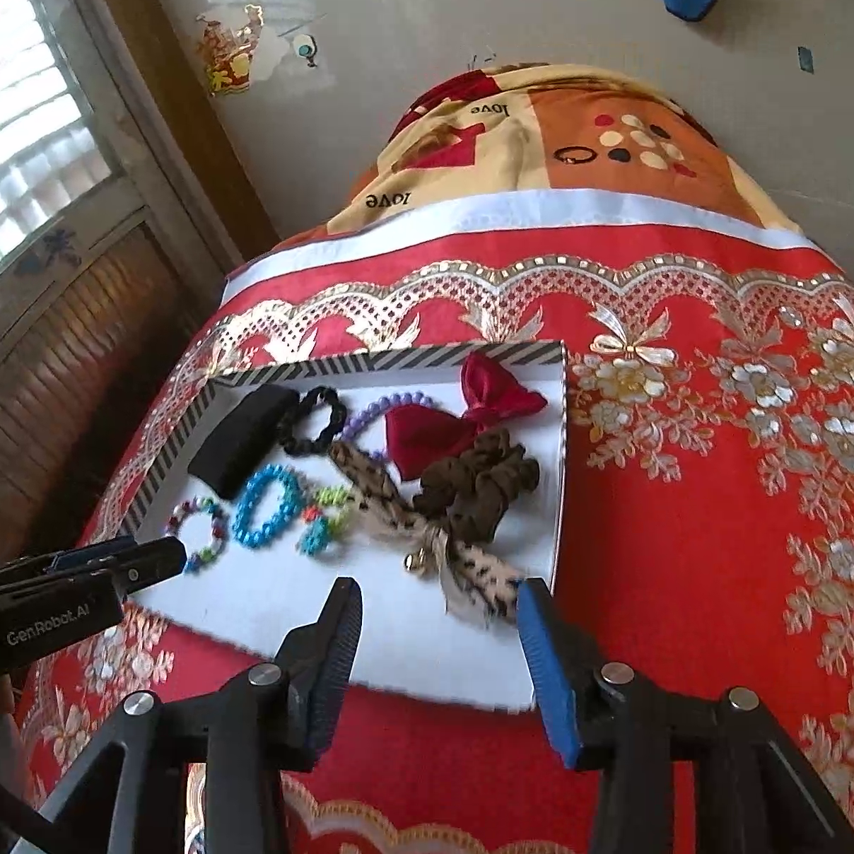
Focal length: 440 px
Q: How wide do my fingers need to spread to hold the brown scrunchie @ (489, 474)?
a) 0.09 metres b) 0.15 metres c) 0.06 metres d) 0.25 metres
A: c
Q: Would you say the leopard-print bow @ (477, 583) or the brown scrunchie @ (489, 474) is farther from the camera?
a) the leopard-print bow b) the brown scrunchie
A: b
